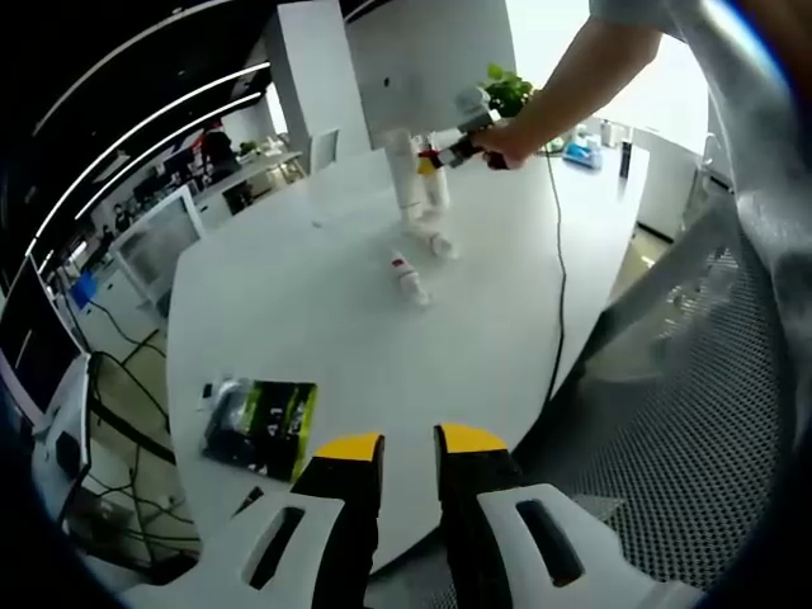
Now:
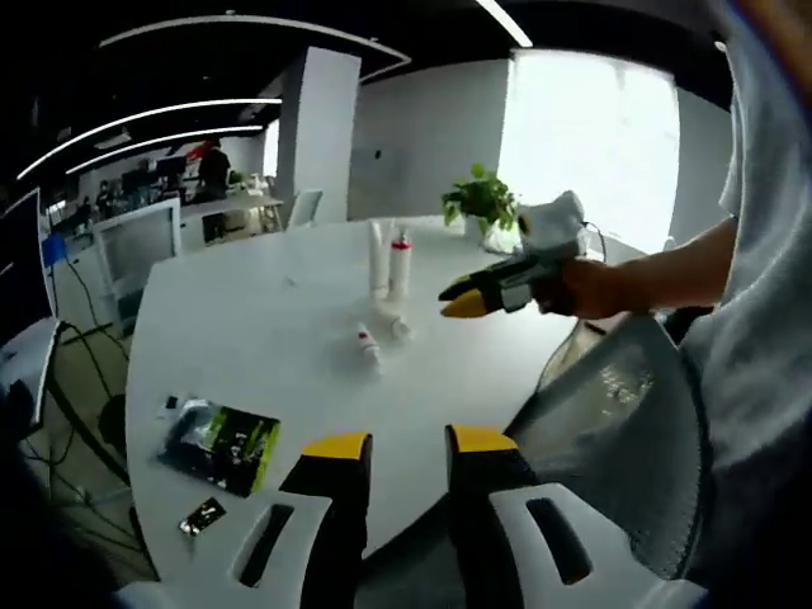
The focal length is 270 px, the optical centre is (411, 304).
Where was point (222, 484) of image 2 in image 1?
[263, 470]
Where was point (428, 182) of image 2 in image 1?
[446, 95]
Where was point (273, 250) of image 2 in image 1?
[297, 199]
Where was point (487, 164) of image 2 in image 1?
[503, 64]
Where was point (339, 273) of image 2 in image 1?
[367, 201]
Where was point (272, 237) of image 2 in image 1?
[294, 187]
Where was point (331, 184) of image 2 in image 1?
[346, 121]
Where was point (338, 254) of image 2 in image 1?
[364, 183]
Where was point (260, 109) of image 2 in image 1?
[252, 78]
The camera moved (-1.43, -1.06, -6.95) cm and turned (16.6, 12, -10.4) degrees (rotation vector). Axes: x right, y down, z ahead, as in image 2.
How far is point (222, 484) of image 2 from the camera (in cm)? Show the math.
In image 1: (263, 470)
Lens distortion: too large to triangulate
Depth ~ 18.6 cm
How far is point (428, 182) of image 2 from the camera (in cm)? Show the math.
In image 1: (446, 95)
Lens distortion: too large to triangulate
Depth ~ 287.3 cm
